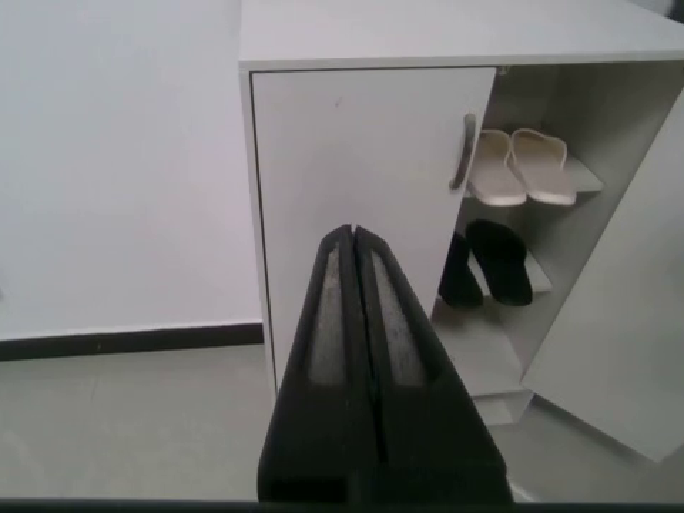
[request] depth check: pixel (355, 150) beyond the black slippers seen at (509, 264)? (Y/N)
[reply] N
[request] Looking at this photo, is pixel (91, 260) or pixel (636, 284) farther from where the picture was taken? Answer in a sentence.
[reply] In terms of distance to the camera, between pixel (91, 260) and pixel (636, 284) the larger belongs to pixel (91, 260).
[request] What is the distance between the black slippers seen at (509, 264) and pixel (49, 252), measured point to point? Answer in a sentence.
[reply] Measured point to point, the black slippers seen at (509, 264) and pixel (49, 252) are 88.3cm apart.
